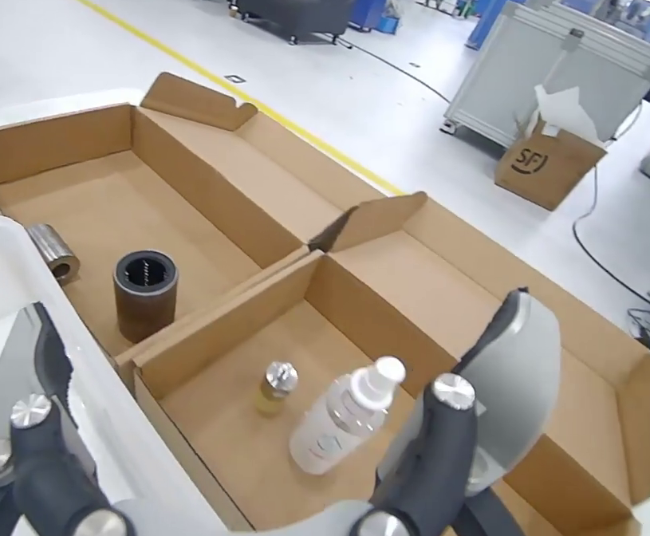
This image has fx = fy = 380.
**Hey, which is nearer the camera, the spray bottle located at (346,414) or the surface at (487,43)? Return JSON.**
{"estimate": "spray bottle located at (346,414)"}

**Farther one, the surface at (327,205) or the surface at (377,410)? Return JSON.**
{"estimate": "surface at (327,205)"}

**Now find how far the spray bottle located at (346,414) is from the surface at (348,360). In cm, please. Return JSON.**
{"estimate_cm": 14.8}

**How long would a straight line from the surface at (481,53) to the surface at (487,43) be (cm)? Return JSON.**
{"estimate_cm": 6.0}

